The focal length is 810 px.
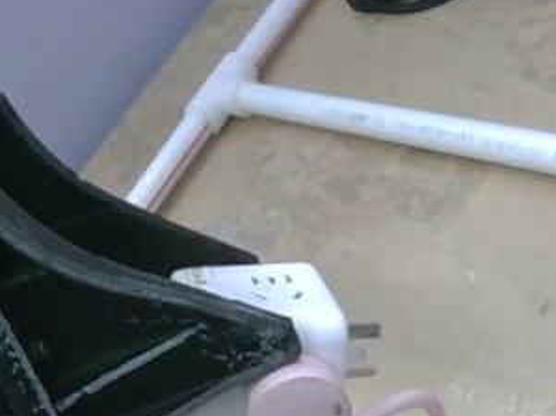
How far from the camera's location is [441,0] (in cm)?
66.7

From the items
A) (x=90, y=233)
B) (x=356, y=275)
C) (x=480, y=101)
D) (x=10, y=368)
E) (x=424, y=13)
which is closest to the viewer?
(x=10, y=368)

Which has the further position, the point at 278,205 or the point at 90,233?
the point at 278,205

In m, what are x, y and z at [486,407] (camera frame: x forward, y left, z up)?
(0.430, -0.115, -0.110)

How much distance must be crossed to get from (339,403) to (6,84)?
564mm

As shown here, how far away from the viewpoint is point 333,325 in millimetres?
273

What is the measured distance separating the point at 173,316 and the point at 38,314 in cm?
3.9

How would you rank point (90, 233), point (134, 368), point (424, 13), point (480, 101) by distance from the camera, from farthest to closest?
1. point (424, 13)
2. point (480, 101)
3. point (90, 233)
4. point (134, 368)

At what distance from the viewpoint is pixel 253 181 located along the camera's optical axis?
25.27 inches

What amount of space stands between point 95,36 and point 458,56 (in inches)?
14.00

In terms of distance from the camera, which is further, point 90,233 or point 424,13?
point 424,13

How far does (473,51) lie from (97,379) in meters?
0.455

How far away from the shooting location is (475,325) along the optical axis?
1.527ft

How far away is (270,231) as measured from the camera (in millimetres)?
598

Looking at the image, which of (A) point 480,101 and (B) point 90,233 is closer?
(B) point 90,233

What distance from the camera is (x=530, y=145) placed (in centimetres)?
49.5

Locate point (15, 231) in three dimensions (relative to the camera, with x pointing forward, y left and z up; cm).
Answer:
(21.6, 6.8, -0.7)

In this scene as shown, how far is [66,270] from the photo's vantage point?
22.5 centimetres

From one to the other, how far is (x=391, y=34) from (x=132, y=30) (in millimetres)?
277

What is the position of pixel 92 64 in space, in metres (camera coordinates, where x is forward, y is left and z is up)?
(0.793, 0.174, 0.134)

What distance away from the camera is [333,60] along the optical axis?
0.690m

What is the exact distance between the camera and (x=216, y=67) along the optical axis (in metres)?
0.704
